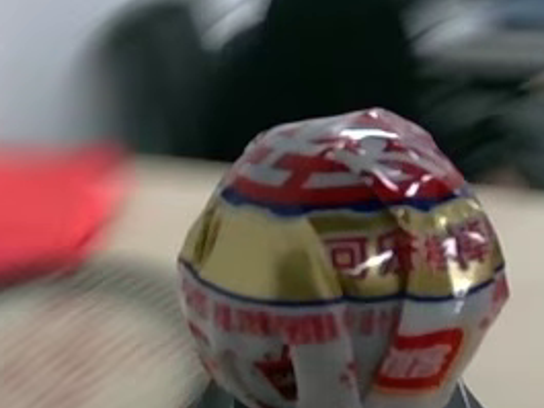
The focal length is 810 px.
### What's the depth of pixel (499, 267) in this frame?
6.7 cm

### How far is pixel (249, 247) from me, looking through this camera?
6.5 cm

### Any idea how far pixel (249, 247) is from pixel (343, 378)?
1.3 cm

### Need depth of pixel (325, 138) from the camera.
6.9 cm

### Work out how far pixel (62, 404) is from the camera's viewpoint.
47.4 cm

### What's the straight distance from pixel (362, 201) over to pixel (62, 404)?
44.8 cm

